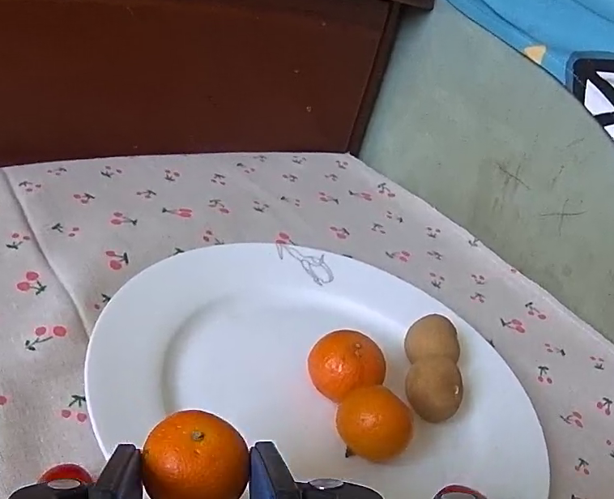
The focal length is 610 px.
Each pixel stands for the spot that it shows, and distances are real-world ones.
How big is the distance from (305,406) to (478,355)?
10.4 cm

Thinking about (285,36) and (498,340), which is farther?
(285,36)

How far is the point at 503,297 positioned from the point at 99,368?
267 millimetres

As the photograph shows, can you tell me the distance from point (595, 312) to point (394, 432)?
215 mm

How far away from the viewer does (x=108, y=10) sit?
0.343 meters

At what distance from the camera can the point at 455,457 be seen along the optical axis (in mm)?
245

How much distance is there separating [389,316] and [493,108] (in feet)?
0.658

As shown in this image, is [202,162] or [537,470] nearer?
[537,470]

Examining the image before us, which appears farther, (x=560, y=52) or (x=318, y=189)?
(x=318, y=189)

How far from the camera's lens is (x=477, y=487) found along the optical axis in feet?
0.752

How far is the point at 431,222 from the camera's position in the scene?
444mm

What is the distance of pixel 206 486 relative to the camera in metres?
0.132

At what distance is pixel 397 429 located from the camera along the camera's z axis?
8.62 inches

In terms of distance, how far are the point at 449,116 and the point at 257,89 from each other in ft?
0.485

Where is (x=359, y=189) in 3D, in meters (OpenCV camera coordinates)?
(0.040, -0.046, 0.456)

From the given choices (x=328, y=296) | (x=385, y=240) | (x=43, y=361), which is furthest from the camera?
(x=385, y=240)

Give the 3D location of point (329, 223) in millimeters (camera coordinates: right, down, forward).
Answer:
(15, -17, 396)

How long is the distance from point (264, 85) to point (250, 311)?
0.216 metres

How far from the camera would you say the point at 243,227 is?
35.5cm

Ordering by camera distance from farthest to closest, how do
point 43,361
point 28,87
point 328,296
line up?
point 28,87, point 328,296, point 43,361

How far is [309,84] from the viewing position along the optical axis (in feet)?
1.513

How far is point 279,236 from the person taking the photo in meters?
0.362

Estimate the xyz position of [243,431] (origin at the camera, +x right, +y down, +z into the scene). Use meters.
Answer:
(-0.023, 0.069, 0.222)
